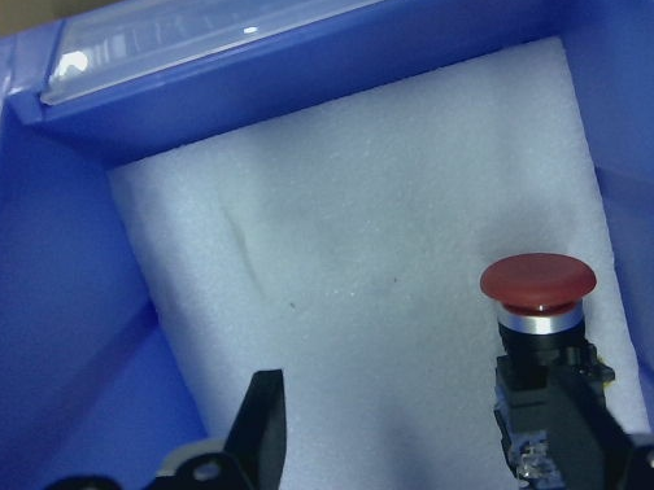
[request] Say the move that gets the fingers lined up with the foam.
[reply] 1.3 inches to the left / 1.0 inches up
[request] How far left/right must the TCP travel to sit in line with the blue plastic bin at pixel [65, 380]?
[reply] 3.9 inches to the left
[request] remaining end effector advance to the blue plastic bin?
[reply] 0.4 inches
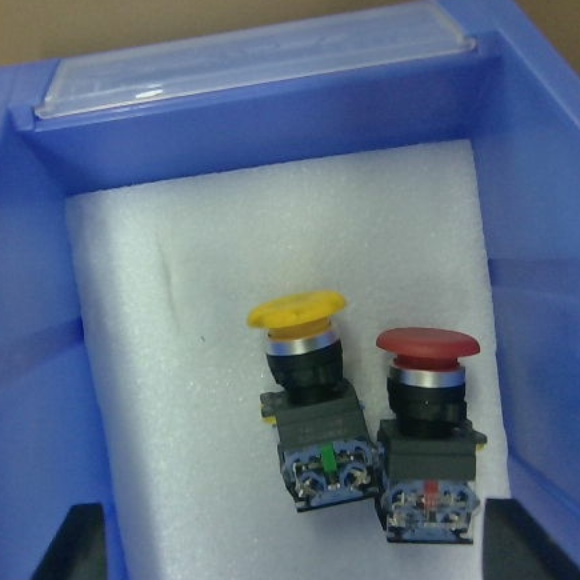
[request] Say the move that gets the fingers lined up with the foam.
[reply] 1.6 inches to the left / 2.4 inches up
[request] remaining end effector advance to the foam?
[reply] 4.5 inches
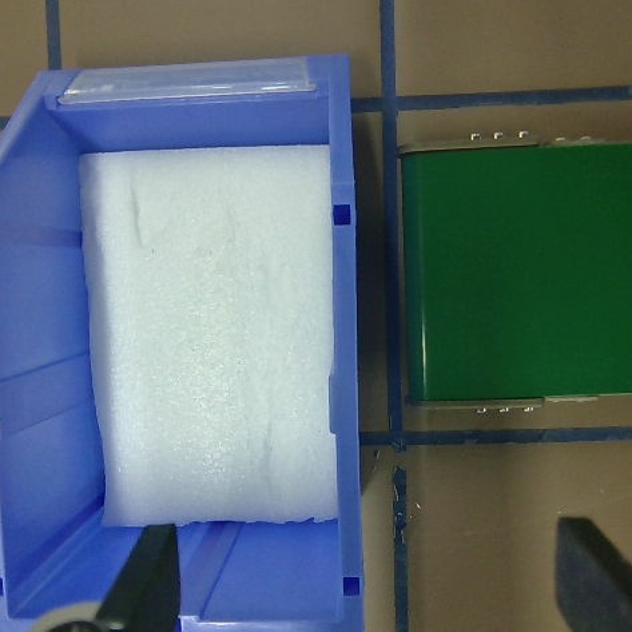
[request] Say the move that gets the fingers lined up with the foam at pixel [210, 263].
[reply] 3.3 inches to the left / 2.4 inches up
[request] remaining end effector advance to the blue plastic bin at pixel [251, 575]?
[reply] 7.7 inches
